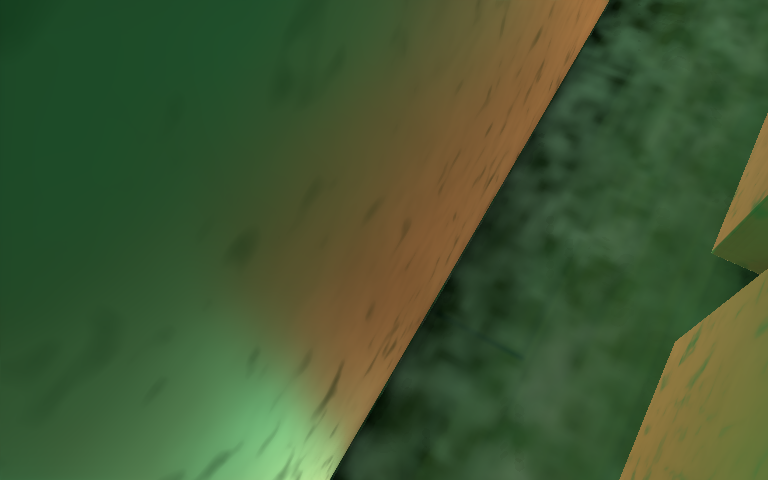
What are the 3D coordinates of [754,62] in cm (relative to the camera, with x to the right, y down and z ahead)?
(46.5, -22.3, 75.9)

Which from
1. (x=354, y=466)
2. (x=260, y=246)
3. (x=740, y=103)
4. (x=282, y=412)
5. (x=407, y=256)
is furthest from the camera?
(x=740, y=103)

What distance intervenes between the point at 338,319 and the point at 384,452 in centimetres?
26.9

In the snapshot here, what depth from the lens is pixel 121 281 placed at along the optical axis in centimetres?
16.9

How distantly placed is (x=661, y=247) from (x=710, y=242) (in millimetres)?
53

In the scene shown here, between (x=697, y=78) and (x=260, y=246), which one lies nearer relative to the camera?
(x=260, y=246)

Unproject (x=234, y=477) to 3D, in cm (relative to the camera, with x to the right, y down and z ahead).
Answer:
(-8.1, 12.9, 32.8)

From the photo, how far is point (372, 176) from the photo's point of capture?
309 mm

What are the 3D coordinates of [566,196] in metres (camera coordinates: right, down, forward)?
(0.209, -0.050, 0.694)

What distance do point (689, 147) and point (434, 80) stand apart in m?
0.51

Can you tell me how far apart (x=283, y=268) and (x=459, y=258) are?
1.395ft

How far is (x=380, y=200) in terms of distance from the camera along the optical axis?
1.108 feet

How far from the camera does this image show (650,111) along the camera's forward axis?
73.7 centimetres

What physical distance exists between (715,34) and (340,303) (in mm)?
693

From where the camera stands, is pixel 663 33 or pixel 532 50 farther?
pixel 663 33

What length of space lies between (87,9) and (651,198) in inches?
26.40

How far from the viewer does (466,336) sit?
0.63 m

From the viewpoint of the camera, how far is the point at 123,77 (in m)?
0.14

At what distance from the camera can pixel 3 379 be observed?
146 millimetres

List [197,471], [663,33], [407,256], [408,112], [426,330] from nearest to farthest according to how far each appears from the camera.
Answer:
[197,471]
[408,112]
[407,256]
[426,330]
[663,33]

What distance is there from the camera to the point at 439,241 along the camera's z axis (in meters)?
0.53

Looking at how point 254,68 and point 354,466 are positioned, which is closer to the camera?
point 254,68

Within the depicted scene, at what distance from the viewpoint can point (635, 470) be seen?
470 millimetres
